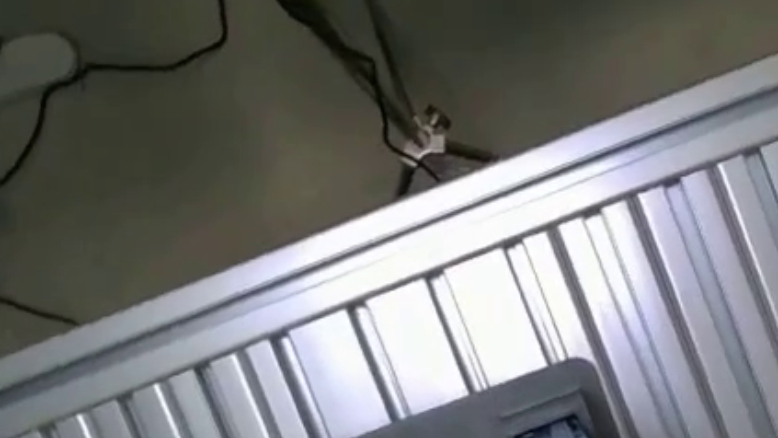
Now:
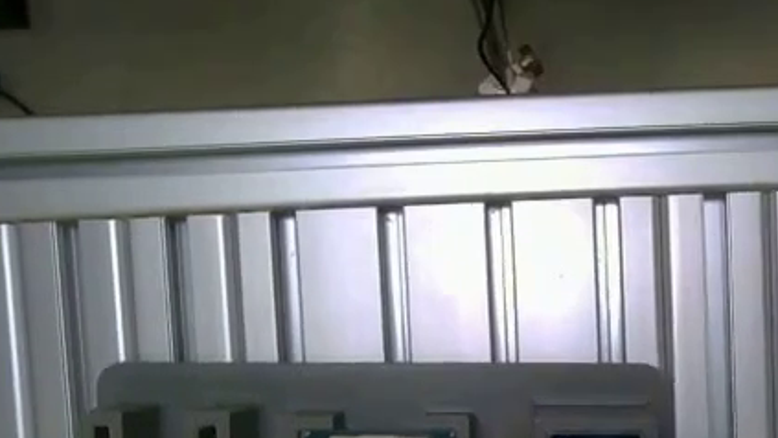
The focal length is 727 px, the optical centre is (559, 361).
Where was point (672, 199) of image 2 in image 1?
[561, 227]
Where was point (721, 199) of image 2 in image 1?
[599, 214]
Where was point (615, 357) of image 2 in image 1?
[559, 359]
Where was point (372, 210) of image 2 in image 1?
[343, 311]
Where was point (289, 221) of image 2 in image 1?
[285, 340]
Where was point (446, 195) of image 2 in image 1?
[390, 284]
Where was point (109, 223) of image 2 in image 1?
[154, 387]
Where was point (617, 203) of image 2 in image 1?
[522, 243]
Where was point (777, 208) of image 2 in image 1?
[642, 207]
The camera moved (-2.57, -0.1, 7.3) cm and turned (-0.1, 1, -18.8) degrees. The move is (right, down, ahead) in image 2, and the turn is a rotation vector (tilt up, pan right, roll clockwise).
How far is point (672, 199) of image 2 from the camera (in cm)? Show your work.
Match in image 1: (561, 227)
Lens distortion: small
Corrected for the turn = (561, 227) rotated by (0.1, -1, 18.8) degrees = (592, 231)
Shift in x = 592 - 672 = -80 px
Pixels from centre = 592 - 559 = 33 px
Depth = (focal length * move right - pixels from centre * move ahead) / shift = (727 * (-2.57) - 33 * 7.3) / (-80) = (-1868.39 - 240.9) / (-80) = -2109.29 / (-80) = 26.4 cm
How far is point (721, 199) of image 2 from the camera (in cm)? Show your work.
Match in image 1: (599, 214)
Lens distortion: small
Corrected for the turn = (599, 214) rotated by (0.1, -1, 18.8) degrees = (632, 232)
Shift in x = 632 - 721 = -89 px
Pixels from centre = 632 - 559 = 73 px
Depth = (focal length * move right - pixels from centre * move ahead) / shift = (727 * (-2.57) - 73 * 7.3) / (-89) = (-1868.39 - 532.9) / (-89) = -2401.29 / (-89) = 27.0 cm
